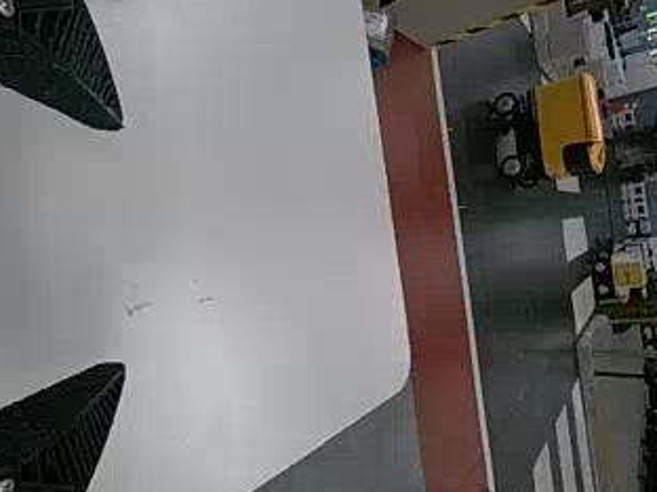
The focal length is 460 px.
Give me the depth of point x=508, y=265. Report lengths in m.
about 3.875 meters
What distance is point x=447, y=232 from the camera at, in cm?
about 283.6 centimeters
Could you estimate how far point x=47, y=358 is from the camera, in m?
about 0.219 meters
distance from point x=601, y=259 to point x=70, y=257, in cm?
about 920.3 centimeters
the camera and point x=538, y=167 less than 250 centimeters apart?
no
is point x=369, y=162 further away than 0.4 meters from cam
yes
